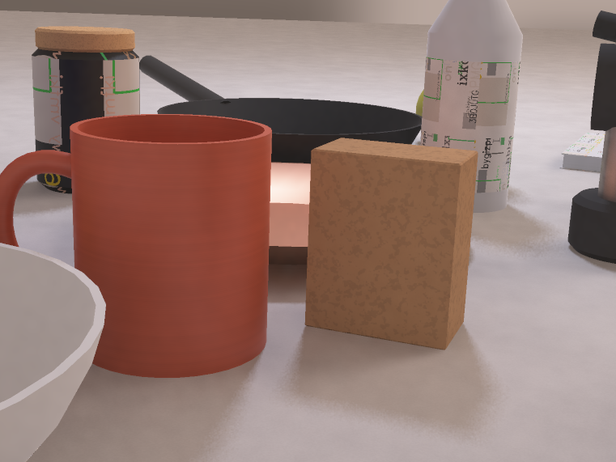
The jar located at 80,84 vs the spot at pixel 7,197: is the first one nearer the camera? No.
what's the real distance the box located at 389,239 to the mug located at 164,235 Approximately 10.4 centimetres.
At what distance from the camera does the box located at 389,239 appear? Approximately 39.3 centimetres.
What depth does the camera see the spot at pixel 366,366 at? Approximately 37.6 centimetres.
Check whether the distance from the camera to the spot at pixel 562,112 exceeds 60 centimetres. Yes.
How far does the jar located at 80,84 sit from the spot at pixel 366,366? Approximately 36.0 centimetres.
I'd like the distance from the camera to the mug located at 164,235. Approximately 34.3 centimetres.
